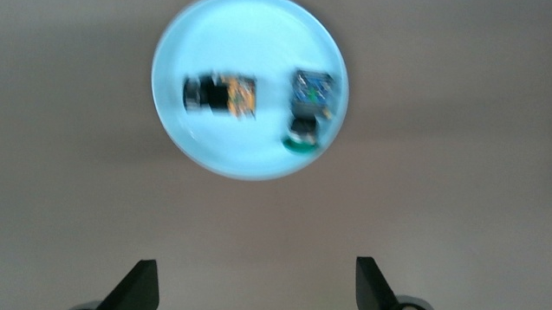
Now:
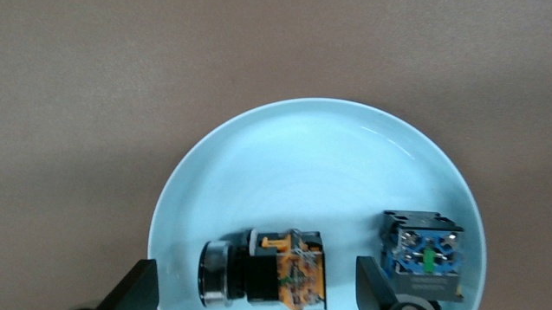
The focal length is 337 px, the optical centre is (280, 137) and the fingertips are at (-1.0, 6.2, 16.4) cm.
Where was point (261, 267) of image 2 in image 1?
[219, 91]
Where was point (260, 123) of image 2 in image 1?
[222, 3]
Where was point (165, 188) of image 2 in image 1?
[161, 40]
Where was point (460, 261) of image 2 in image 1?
[329, 98]
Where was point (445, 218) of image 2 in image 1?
[328, 74]
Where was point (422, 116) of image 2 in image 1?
[325, 11]
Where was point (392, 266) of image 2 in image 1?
[293, 97]
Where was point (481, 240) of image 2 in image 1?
[345, 89]
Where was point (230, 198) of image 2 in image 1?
[202, 50]
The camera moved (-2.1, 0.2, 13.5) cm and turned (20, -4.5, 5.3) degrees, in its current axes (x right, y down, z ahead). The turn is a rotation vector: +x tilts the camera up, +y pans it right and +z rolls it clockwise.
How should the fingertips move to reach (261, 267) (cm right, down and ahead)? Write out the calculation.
Same point in image 1: (219, 91)
Lens distortion: small
Without the rotation = (219, 91) rotated by (-20, 4.5, -5.3) degrees = (247, 214)
Parallax in y = 214 - 267 = -53 px
Pixels from centre = 214 - 137 = 77 px
Depth = (focal length * move down - pixels from centre * move ahead) / parallax = (337 * 0.2 - 77 * 13.5) / (-53) = (67.4 - 1039.5) / (-53) = -972.1 / (-53) = 18.3 cm
Right of the camera = (x - centre x) * depth / focal length = (261 - 280) * 18.3 / 337 = -1.0 cm
Down from the camera = (y - centre y) * depth / focal length = (267 - 137) * 18.3 / 337 = 7.1 cm
From the fingertips = (right, down, depth) - fingertips = (-1.0, 7.1, 18.3) - (-1.0, 6.2, 16.4) = (0.0, 0.9, 1.9) cm
Between the fingers? no
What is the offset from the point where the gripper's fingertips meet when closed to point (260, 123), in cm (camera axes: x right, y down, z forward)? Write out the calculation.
Same point in image 1: (222, 3)
Lens distortion: small, but the shift is too small to rely on once the turn is undone
Depth by eye: about 18.7 cm
Right of the camera = (x - centre x) * depth / focal length = (260 - 280) * 18.7 / 337 = -1.1 cm
Down from the camera = (y - centre y) * depth / focal length = (123 - 137) * 18.7 / 337 = -0.8 cm
From the fingertips = (right, down, depth) - fingertips = (-1.1, -0.8, 18.7) - (-1.0, 6.2, 16.4) = (-0.1, -7.0, 2.3) cm
Between the fingers? no
